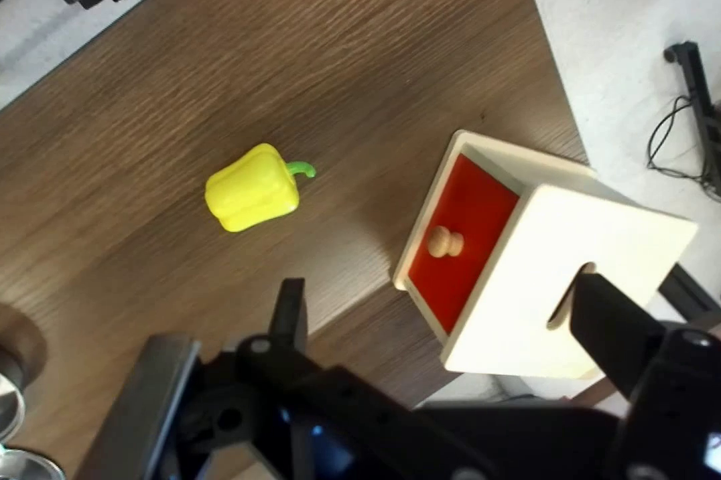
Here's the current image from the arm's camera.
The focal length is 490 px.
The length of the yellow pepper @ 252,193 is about 0.067 m.
